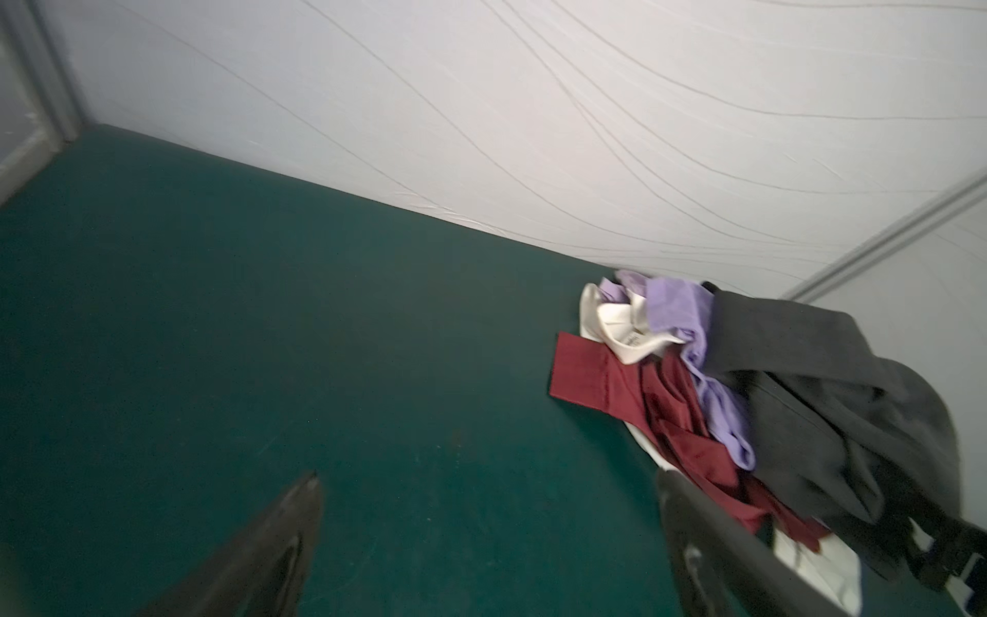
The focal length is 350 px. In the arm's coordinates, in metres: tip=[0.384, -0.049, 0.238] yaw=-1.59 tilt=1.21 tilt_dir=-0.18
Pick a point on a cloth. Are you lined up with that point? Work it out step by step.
Cloth: pixel (680, 303)
Spot straight below the gripper: (368, 578)
Gap right in the picture ≈ 0.323 m
Gap up in the picture ≈ 0.265 m
Picture right, in the arm's axes = (cos(yaw), sin(yaw)) = (cos(-1.59), sin(-1.59)) = (-0.019, -1.000)
Picture up, in the arm's axes = (-sin(yaw), cos(yaw)) = (1.000, -0.019)
Move = gap right × picture right + gap up × picture up = 0.323 × (-0.019, -1.000) + 0.265 × (1.000, -0.019) = (0.259, -0.328) m
Target = tip + move = (0.384, -0.049) + (0.259, -0.328) = (0.643, -0.377) m
Distance to move = √(0.259² + (-0.328)²) = 0.418 m
Lined up (within 0.02 m)? 0.418 ≥ 0.02, so no
